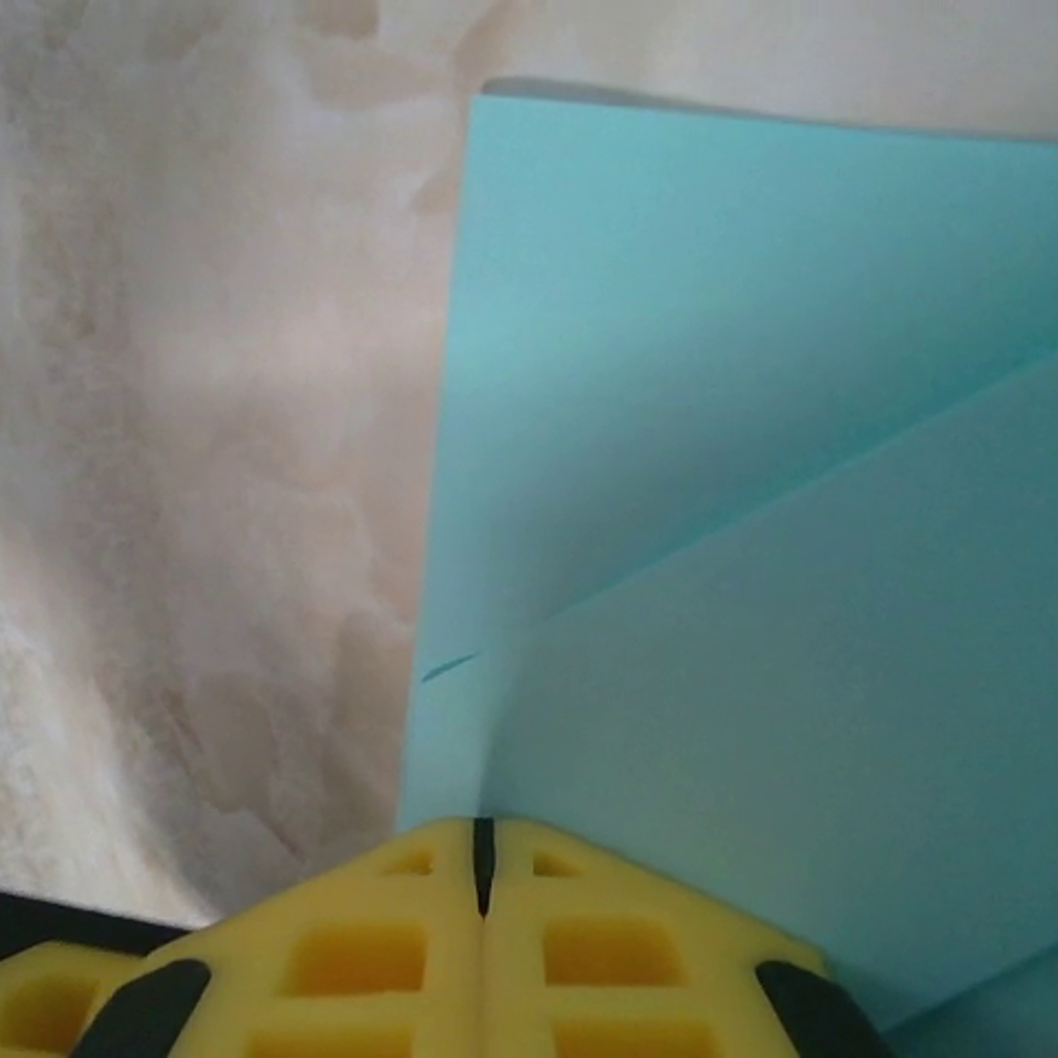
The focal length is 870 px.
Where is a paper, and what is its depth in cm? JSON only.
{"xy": [807, 574], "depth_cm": 6.2}
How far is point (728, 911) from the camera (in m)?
0.07
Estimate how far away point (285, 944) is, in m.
0.07
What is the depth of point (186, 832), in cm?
16.5
